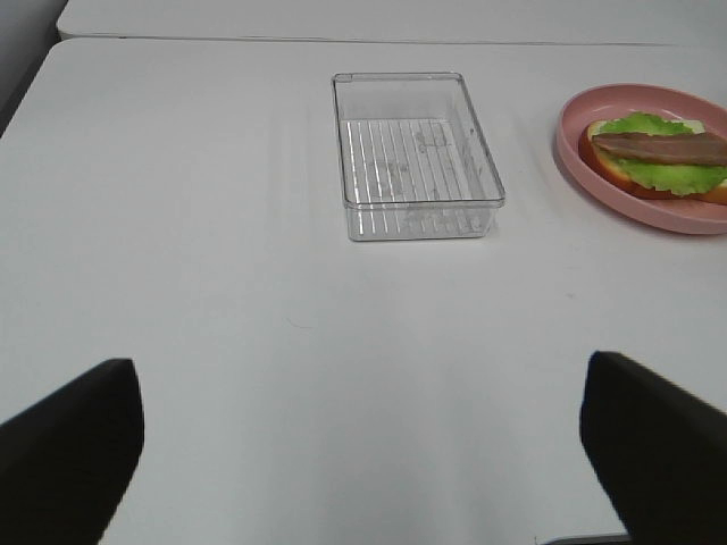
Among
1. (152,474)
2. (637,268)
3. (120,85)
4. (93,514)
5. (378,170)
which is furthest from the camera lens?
(120,85)

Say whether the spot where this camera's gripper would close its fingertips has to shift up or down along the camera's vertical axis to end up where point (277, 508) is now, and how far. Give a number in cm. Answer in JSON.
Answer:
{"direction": "down", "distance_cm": 12.3}

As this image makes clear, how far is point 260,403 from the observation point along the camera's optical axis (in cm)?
37.8

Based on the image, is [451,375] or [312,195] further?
[312,195]

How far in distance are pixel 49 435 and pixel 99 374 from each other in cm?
1.9

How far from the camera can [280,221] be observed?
1.608ft

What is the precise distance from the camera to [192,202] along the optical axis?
1.634ft

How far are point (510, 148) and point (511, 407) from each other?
0.946ft

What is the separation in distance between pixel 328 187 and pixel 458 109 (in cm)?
16.1

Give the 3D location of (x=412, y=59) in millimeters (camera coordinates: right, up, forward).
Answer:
(62, 227, 677)

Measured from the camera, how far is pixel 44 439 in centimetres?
8.6

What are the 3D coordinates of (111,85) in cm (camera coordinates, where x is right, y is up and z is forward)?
(-26.7, 17.4, 60.6)

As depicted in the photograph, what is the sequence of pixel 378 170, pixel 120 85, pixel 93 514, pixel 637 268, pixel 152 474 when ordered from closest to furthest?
pixel 93 514
pixel 152 474
pixel 637 268
pixel 378 170
pixel 120 85

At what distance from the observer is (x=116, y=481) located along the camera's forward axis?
0.357 feet

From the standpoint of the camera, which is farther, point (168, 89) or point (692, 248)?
point (168, 89)

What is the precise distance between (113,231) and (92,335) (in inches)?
4.03

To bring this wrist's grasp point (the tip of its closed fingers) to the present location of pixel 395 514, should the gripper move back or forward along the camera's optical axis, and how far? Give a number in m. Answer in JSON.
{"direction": "forward", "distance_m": 0.215}

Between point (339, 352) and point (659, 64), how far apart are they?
565mm

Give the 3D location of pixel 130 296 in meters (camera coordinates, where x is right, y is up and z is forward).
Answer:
(-0.176, -0.037, 0.429)

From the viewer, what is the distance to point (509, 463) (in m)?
0.36

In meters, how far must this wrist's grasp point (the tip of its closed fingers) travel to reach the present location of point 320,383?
0.28

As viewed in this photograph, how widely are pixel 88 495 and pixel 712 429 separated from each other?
103 millimetres

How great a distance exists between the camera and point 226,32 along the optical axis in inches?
27.21

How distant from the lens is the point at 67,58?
2.084 ft

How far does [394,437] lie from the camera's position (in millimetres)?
367

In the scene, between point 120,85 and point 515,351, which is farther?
point 120,85

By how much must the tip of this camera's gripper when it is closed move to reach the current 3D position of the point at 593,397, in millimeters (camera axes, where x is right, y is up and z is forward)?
(48, 1, -4)
